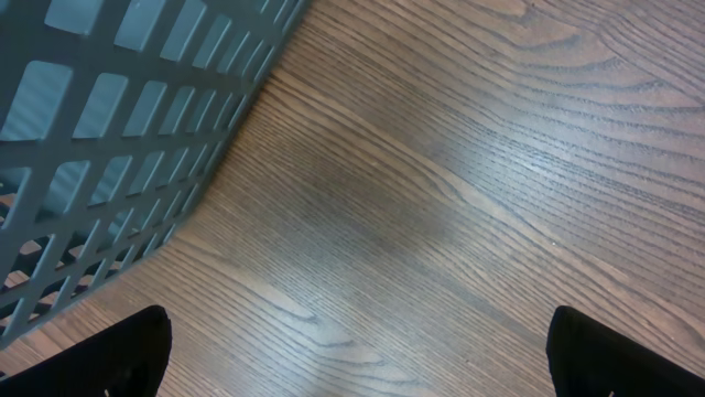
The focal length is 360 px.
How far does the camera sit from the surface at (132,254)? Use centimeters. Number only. 25.6
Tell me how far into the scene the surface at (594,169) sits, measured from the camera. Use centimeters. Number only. 25.2
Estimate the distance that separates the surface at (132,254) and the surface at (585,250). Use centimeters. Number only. 33.1
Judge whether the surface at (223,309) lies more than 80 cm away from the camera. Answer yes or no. No
